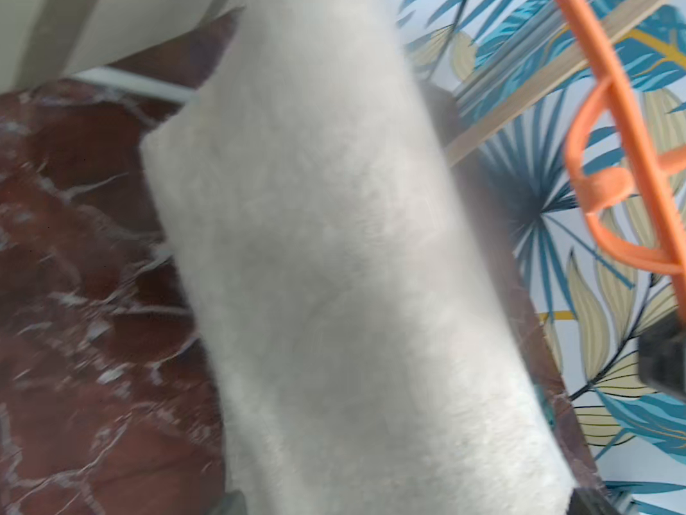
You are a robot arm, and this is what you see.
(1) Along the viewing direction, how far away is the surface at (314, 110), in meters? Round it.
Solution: Approximately 0.18 meters.
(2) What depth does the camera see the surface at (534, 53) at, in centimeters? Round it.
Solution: Approximately 75 centimeters.
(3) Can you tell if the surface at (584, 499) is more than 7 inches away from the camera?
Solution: Nope.
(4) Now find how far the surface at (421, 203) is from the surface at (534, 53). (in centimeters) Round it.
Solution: Approximately 74 centimeters.
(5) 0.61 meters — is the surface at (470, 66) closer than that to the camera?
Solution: Nope.
